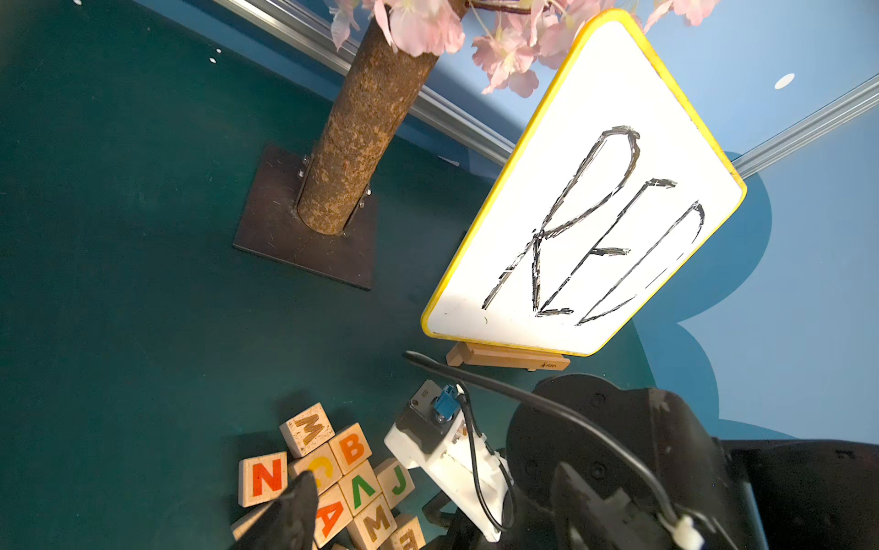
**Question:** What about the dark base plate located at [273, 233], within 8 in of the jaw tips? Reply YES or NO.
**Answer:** NO

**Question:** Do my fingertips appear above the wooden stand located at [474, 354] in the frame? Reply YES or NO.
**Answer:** NO

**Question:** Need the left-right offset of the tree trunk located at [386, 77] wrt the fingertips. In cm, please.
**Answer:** left: 3.4 cm

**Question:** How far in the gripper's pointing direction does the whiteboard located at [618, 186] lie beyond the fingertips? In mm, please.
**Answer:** 240 mm

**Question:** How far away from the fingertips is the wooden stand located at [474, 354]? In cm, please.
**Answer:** 25.1 cm

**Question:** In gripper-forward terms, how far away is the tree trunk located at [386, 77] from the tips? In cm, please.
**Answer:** 20.0 cm

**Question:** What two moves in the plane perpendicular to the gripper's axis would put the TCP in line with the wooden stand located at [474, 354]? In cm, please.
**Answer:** right: 4.6 cm / down: 11.8 cm

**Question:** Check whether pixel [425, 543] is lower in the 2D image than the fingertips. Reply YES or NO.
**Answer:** YES

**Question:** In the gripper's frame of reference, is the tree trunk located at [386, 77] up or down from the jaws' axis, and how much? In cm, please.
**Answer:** up: 12.1 cm

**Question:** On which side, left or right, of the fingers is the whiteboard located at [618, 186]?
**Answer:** right

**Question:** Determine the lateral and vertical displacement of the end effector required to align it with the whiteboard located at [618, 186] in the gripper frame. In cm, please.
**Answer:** right: 17.4 cm / up: 4.6 cm

